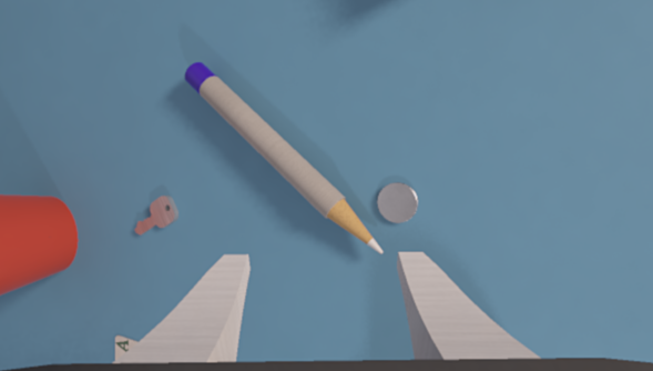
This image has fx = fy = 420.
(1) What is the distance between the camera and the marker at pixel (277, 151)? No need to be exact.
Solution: ~218 millimeters
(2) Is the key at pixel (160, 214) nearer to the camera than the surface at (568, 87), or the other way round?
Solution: the surface at (568, 87)
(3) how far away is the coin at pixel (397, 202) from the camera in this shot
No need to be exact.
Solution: ~207 millimeters
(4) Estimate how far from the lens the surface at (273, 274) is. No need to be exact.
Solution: ~241 millimeters
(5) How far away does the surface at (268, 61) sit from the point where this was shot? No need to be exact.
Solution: ~233 millimeters
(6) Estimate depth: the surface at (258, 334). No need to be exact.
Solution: ~248 millimeters
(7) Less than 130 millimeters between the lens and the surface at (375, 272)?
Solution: nope
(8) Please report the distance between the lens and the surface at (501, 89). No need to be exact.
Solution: ~187 millimeters
